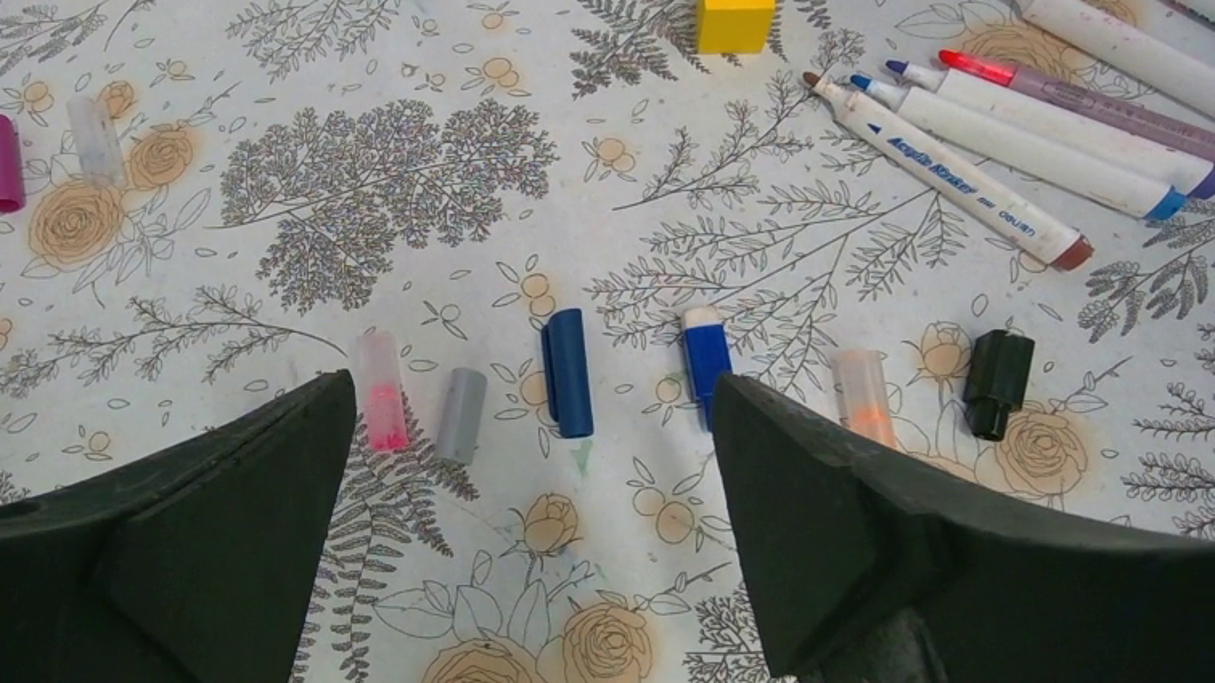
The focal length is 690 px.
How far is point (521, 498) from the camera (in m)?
0.222
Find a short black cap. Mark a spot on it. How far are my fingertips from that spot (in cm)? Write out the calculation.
Where the fingertips would meet: at (526, 391), depth ~ 14.9 cm
Short black cap: at (1000, 362), depth ~ 21.1 cm
Ahead = object depth - fingertip depth = 21.1 - 14.9 = 6.2 cm
Right of the fingertips ~ 14.5 cm
Down from the fingertips ~ -0.1 cm
Straight-line distance = sqrt(ahead**2 + right**2 + down**2) = sqrt(6.2**2 + 14.5**2 + (-0.1)**2) = 15.8 cm
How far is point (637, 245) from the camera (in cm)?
24.8
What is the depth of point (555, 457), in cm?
22.6
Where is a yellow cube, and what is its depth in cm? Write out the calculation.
Pixel: (730, 24)
Edges: (699, 4), (775, 4)
Span in pixels = 775 - 699 = 76 px
Actual span ~ 2.7 cm
Distance from the camera = focal length * actual span / span in pixels = 690 * 2.7 / 76 = 24.5 cm
